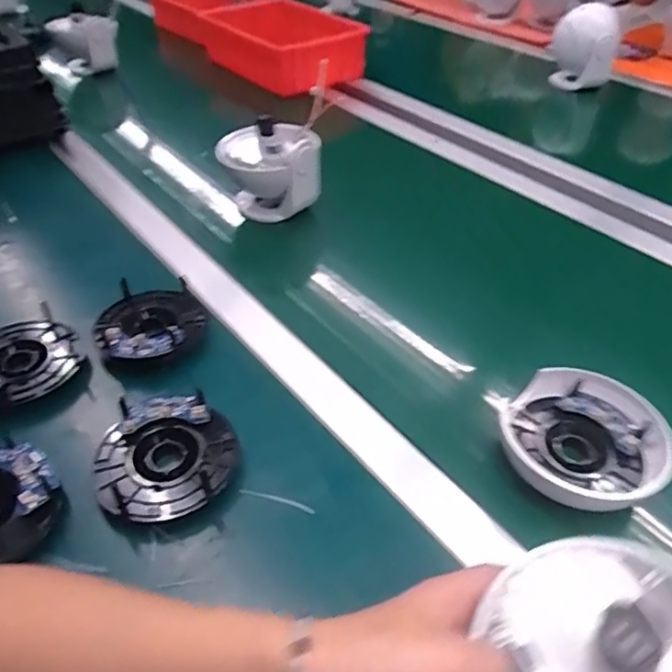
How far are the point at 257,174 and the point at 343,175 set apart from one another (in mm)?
112

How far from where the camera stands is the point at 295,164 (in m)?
0.646

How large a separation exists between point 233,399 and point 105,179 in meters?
0.423

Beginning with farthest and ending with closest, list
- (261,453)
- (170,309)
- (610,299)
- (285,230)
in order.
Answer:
1. (610,299)
2. (285,230)
3. (170,309)
4. (261,453)

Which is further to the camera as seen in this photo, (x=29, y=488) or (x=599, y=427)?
(x=599, y=427)

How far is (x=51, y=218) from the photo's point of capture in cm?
71.6

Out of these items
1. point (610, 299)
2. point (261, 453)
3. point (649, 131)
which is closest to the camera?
point (261, 453)

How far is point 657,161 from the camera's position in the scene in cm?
124.8

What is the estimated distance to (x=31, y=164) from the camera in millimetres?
769

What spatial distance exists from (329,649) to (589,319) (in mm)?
739

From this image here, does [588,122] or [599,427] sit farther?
[588,122]

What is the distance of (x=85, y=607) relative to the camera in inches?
10.48

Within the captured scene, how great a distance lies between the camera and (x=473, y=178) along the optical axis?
0.773 metres

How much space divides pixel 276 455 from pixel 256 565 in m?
0.080

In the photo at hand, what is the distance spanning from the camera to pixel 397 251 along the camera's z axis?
79.3 centimetres

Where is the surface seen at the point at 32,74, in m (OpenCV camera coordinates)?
(-0.429, -0.369, 0.807)

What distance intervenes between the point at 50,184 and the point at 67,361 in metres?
0.359

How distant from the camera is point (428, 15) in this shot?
1373 mm

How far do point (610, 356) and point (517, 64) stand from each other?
2.728 ft

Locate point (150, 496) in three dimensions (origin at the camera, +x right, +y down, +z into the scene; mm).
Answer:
(-128, 110, 393)

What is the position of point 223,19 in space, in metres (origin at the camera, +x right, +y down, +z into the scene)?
(-0.226, -0.636, 1.148)

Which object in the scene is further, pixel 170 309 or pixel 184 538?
pixel 170 309

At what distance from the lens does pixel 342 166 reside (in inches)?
27.81
